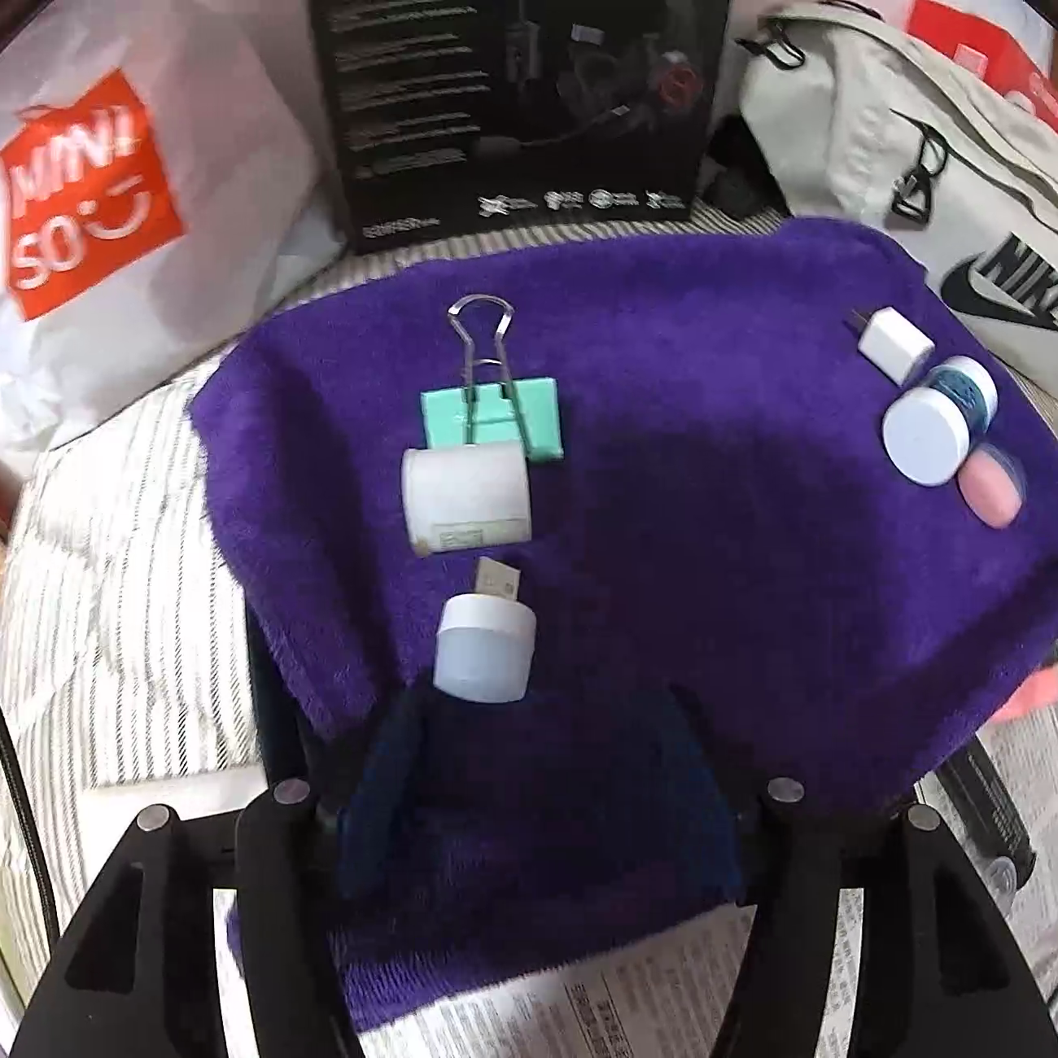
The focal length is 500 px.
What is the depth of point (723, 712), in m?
0.123
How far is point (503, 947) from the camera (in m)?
0.093
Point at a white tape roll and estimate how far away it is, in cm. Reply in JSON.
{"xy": [462, 502], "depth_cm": 12.2}
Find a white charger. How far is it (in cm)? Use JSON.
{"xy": [895, 341], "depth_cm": 16.9}
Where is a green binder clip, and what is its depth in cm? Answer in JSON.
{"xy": [493, 409], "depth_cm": 14.7}
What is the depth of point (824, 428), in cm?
16.8
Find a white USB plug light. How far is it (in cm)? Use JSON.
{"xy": [487, 647], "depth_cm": 11.1}
